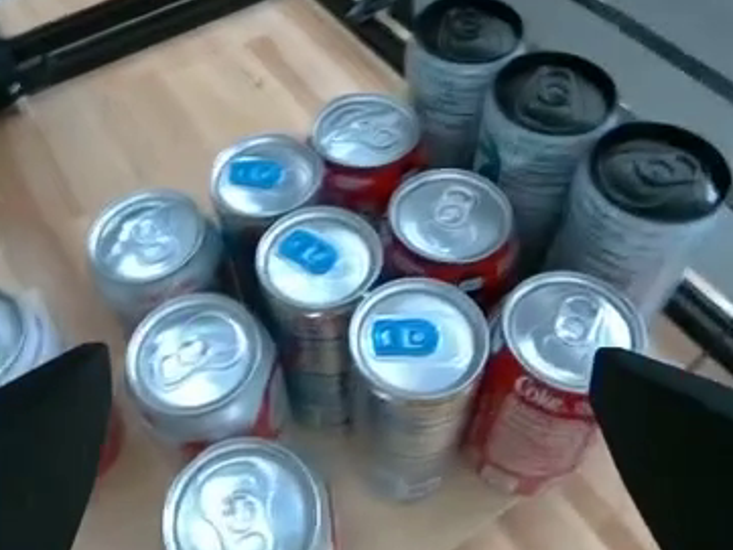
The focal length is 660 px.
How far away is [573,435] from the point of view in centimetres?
27.4

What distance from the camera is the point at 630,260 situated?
275mm

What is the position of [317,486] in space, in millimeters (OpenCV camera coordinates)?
(-18, 74, 232)

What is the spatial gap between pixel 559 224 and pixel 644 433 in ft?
0.750

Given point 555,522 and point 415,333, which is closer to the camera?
point 415,333

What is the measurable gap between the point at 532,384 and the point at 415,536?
0.126 m

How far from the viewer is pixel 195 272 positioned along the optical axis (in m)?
0.286

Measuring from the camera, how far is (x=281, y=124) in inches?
22.54

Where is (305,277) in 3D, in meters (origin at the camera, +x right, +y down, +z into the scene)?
(-0.025, 0.001, 0.268)

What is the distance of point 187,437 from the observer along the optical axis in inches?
9.95

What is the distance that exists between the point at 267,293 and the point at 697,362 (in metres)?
0.313

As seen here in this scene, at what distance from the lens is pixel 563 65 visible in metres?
0.307

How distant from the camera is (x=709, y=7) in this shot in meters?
2.137

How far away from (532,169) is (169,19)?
492 mm

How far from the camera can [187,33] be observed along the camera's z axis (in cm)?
64.8

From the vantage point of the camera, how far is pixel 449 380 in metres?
0.245

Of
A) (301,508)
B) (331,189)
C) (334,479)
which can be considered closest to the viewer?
(301,508)

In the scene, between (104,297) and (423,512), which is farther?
(423,512)

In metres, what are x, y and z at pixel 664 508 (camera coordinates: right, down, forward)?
(0.040, 0.032, 0.094)

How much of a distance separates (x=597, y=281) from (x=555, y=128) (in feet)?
0.219

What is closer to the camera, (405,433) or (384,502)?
(405,433)

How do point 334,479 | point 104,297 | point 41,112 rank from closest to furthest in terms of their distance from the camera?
point 104,297 → point 334,479 → point 41,112

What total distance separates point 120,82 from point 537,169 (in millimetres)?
462
